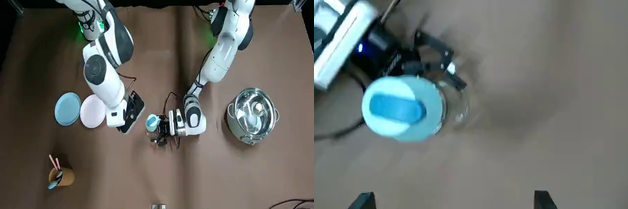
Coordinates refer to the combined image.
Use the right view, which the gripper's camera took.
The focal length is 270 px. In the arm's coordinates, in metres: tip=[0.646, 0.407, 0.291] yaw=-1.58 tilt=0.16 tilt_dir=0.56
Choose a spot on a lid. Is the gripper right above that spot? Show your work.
Lid: at (403, 107)
Spot straight below the gripper: (482, 136)
Error right in the image ~ -0.056 m
Error up in the image ~ 0.050 m
Image right, in the arm's axes = (cos(yaw), sin(yaw)) = (cos(-1.58), sin(-1.58)) = (-0.009, -1.000)
Image up, in the arm's axes = (-sin(yaw), cos(yaw)) = (1.000, -0.009)
Move = error right * image right + error up * image up = -0.056 * (-0.009, -1.000) + 0.050 * (1.000, -0.009) = (0.051, 0.056) m
Target = tip + move = (0.646, 0.407) + (0.051, 0.056) = (0.697, 0.463) m
Length of the move = sqrt(0.051**2 + 0.056**2) = 0.076 m
Lined up (within 0.02 m)? 0.076 >= 0.02, so no
